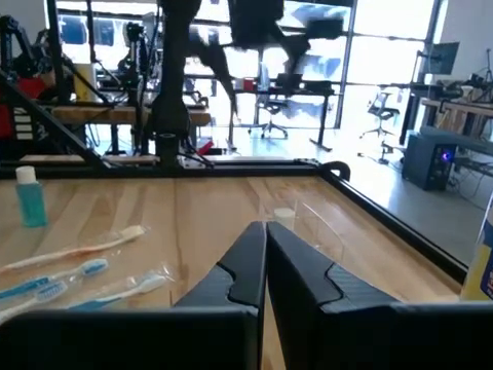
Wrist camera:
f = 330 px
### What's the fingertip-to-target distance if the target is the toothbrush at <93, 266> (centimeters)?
35 cm.

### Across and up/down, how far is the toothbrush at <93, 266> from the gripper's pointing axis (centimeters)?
Left by 19 cm, down by 18 cm.

